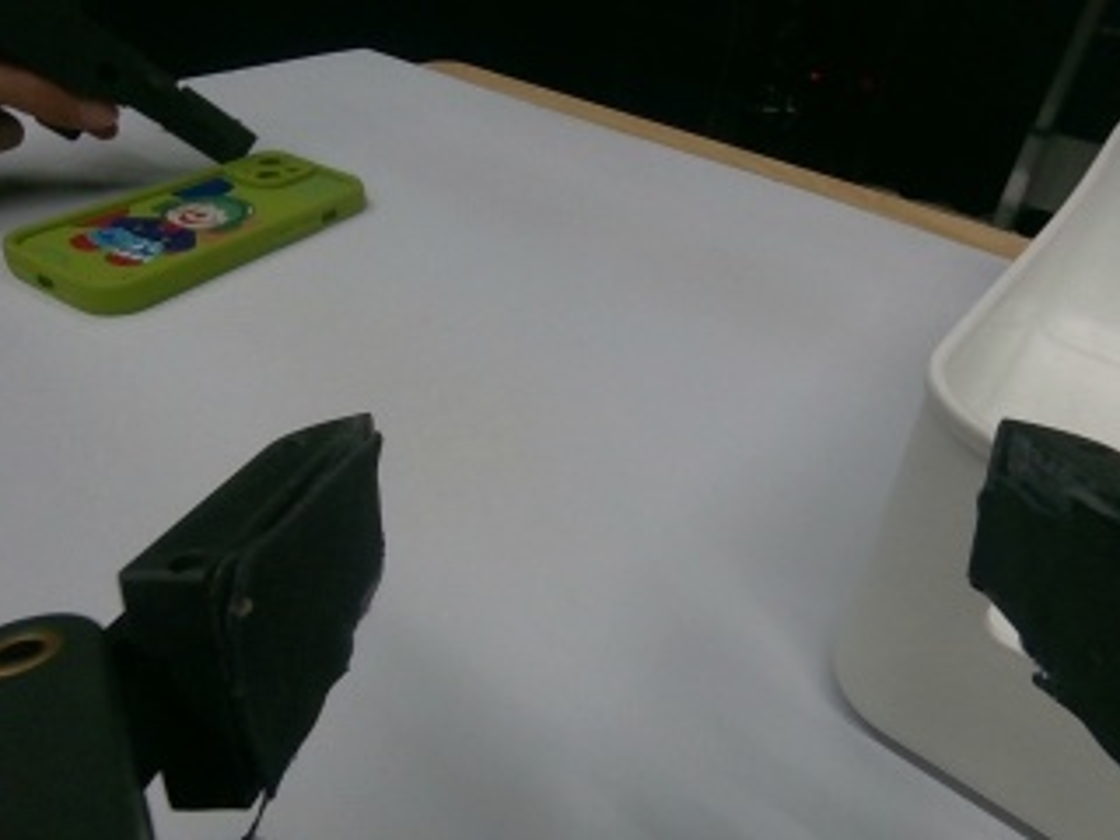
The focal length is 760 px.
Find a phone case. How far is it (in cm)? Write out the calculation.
Position in the image: (124, 253)
Opposite edges: (32, 284), (359, 180)
Size in pixels = √((359 − 32)² + (284 − 180)²) = 343 px
Physical size ≈ 15.2 cm
Depth = focal length × physical size ÷ size in pixels = 760 × 15.2 ÷ 343 = 33.7 cm
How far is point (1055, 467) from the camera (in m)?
0.080
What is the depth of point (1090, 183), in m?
0.232
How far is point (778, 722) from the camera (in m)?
0.188
